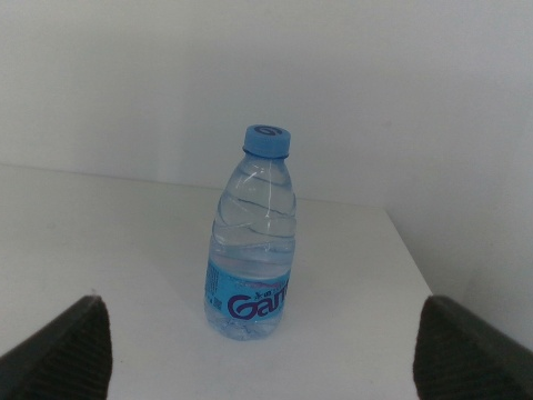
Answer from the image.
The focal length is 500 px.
**Question:** How far must I push the gripper forward so the fingertips line up with the bottle, in m? Roughly is fine. Answer in JSON.
**Answer:** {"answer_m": 0.22}

